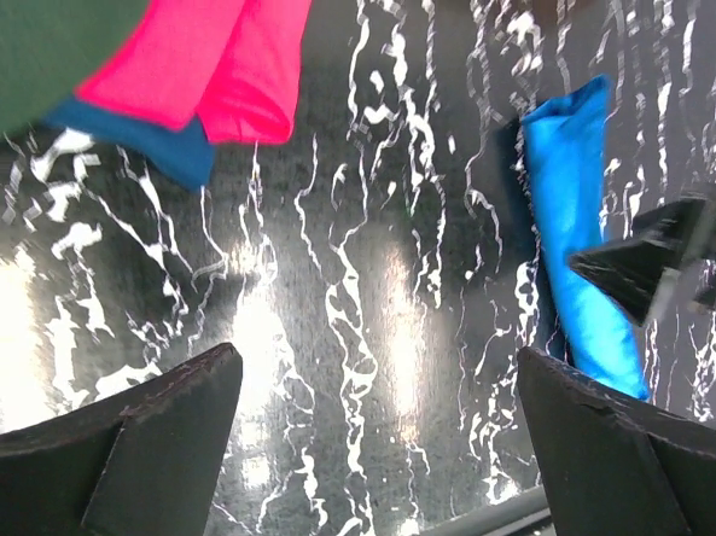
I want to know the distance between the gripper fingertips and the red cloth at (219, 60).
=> ~6.6 in
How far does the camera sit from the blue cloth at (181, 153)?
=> ~8.9 in
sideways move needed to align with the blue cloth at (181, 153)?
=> 3.9 in left
